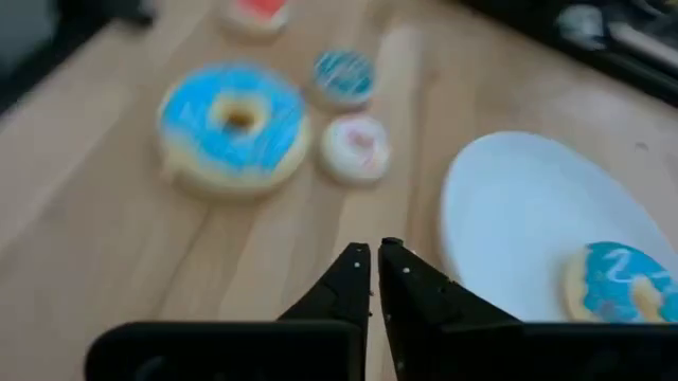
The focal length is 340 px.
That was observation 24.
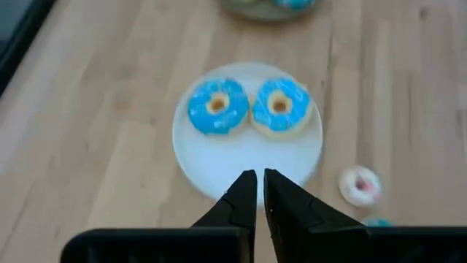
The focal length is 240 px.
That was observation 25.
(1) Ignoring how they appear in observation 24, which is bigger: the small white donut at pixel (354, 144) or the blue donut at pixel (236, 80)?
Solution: the blue donut
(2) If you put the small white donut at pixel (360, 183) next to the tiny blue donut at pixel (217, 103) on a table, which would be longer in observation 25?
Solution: the tiny blue donut
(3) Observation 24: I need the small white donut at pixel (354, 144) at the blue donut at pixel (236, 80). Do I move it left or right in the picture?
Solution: left
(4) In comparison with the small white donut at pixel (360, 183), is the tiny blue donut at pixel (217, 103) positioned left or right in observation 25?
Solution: left
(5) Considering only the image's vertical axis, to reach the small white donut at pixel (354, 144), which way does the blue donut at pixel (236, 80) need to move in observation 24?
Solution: down
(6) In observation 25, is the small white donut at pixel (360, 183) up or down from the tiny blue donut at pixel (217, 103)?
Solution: down
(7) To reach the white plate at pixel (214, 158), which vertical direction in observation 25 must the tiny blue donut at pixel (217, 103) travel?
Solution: down
